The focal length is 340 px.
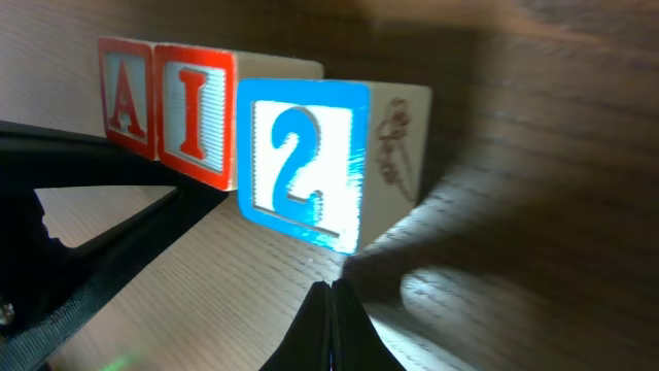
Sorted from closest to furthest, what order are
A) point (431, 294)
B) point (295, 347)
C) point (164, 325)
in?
point (295, 347)
point (431, 294)
point (164, 325)

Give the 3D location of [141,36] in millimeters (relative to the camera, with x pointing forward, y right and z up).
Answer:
(134, -75, 59)

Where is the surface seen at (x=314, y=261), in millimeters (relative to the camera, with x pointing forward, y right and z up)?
(105, -4, -24)

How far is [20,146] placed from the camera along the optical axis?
8.1 centimetres

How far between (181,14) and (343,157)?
0.325 ft

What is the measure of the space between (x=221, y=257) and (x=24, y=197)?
6.5 centimetres

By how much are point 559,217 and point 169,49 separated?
0.090m

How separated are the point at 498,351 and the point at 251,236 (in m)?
0.082

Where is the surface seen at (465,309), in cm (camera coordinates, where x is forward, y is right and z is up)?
(8.0, 3.4, -3.0)

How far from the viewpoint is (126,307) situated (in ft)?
0.664

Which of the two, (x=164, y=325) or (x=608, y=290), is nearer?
(x=608, y=290)

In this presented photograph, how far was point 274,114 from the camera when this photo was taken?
61 millimetres

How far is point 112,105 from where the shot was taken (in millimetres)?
96

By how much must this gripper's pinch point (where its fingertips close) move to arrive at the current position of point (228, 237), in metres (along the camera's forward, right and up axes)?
(0.033, -0.038, 0.014)

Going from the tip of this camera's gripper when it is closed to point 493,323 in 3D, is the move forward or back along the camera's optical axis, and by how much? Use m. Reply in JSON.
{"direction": "back", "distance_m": 0.018}

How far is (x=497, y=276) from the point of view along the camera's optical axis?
7.4 cm

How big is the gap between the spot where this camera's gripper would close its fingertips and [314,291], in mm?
11

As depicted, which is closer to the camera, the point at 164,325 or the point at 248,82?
the point at 248,82

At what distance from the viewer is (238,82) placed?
0.215ft

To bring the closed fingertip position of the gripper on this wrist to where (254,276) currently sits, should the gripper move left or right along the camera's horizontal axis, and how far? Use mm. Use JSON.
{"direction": "left", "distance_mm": 26}

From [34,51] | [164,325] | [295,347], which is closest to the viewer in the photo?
[295,347]

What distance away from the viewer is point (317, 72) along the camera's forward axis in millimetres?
84

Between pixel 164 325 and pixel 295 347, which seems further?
pixel 164 325

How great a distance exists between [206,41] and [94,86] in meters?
0.094

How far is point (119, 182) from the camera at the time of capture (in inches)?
3.70

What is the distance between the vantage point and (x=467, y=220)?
75mm
